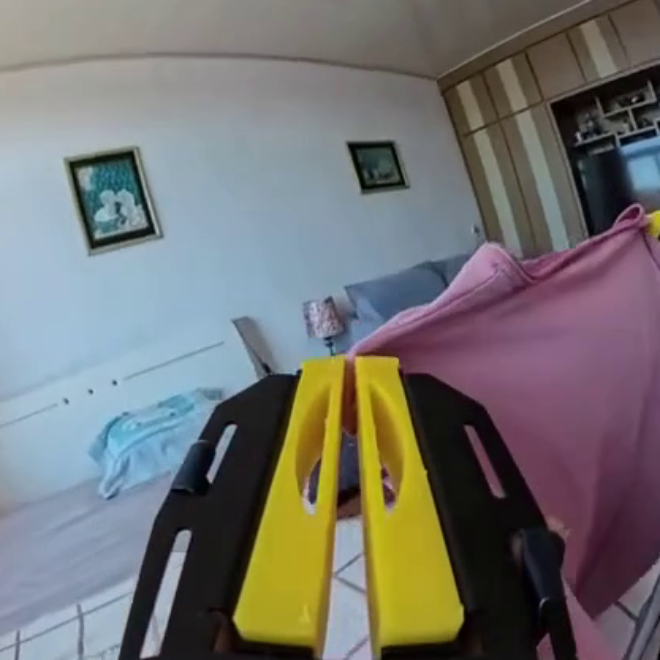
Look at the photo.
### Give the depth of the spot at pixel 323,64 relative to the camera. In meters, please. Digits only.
3.479

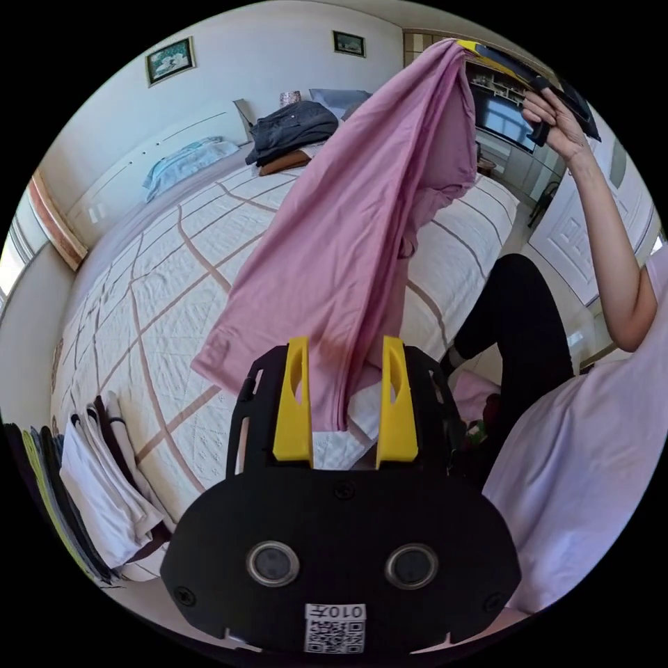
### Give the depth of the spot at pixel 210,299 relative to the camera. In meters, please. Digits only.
0.272

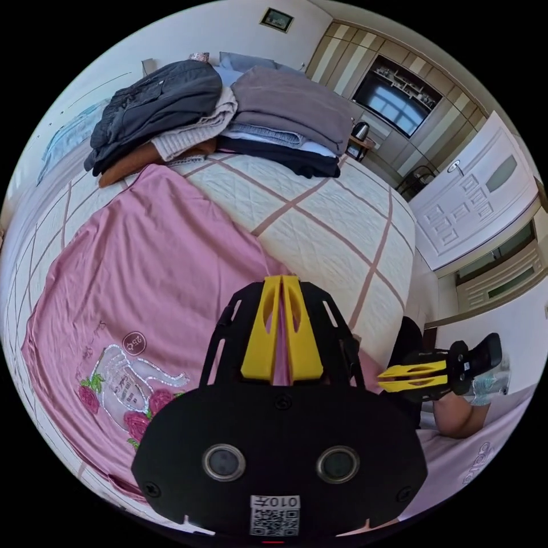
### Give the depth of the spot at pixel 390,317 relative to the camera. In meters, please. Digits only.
0.268

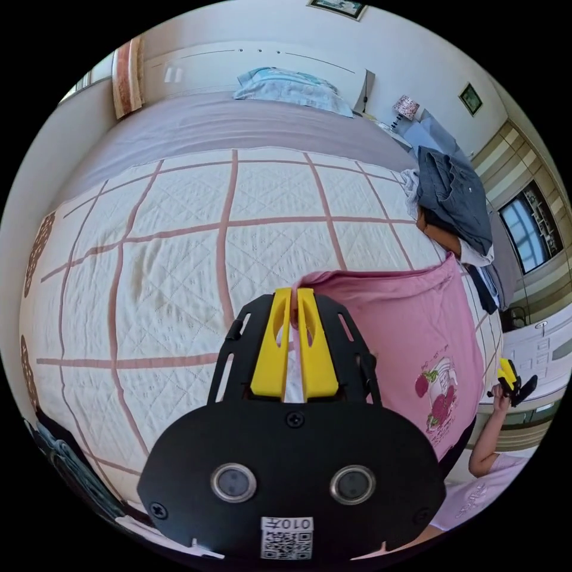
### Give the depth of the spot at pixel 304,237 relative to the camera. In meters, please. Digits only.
0.283

